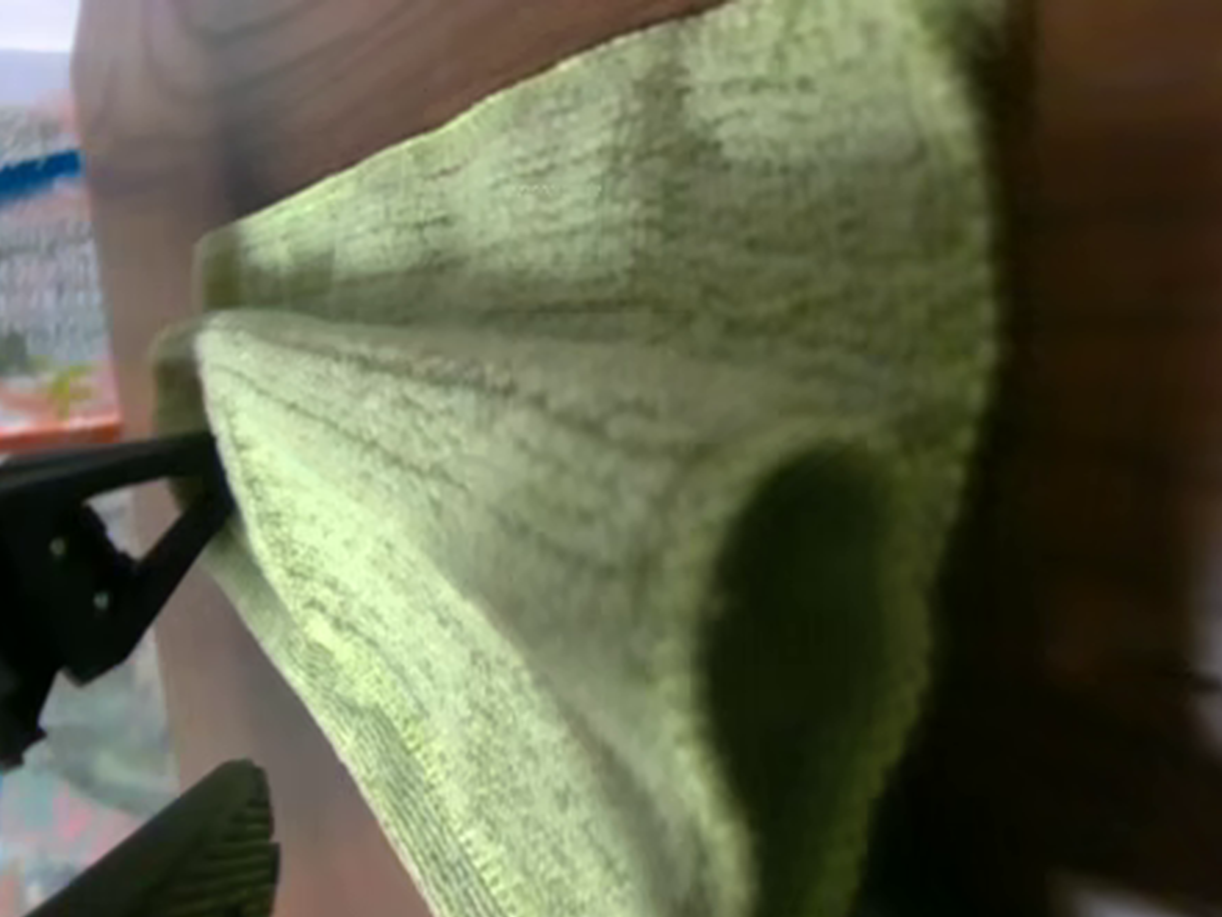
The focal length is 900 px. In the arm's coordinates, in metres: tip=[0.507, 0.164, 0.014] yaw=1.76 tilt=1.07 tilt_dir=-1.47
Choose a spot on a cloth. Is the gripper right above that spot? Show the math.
Cloth: pixel (547, 577)
Going straight down, the gripper lands at: (698, 753)
Gap right in the image ≈ 0.003 m
Gap up in the image ≈ 0.029 m
Image right, in the arm's axes = (cos(yaw), sin(yaw)) = (cos(1.76), sin(1.76)) = (-0.188, 0.982)
Image up, in the arm's axes = (-sin(yaw), cos(yaw)) = (-0.982, -0.188)
Move = gap right × image right + gap up × image up = 0.003 × (-0.188, 0.982) + 0.029 × (-0.982, -0.188) = (-0.029, -0.003) m
New position = tip + move = (0.507, 0.164) + (-0.029, -0.003) = (0.478, 0.161) m
Length of the move = √((-0.029)² + (-0.003)²) = 0.029 m
Lined up (within 0.02 m)? 0.029 ≥ 0.02, so no
